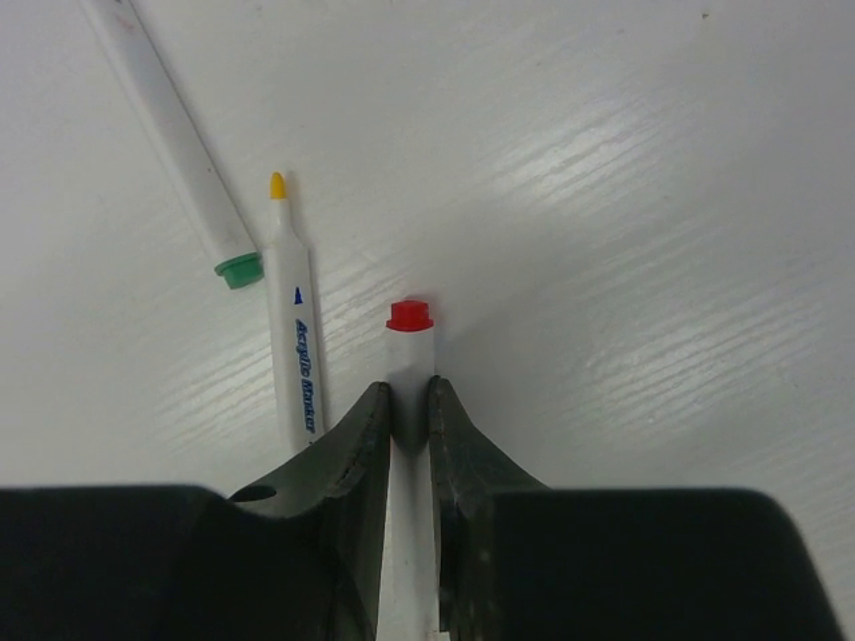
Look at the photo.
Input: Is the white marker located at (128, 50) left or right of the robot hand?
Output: left
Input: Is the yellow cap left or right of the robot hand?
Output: left
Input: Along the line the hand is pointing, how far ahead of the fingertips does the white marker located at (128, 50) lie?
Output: roughly 7.1 centimeters
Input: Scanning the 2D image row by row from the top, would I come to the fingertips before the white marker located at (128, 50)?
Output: no
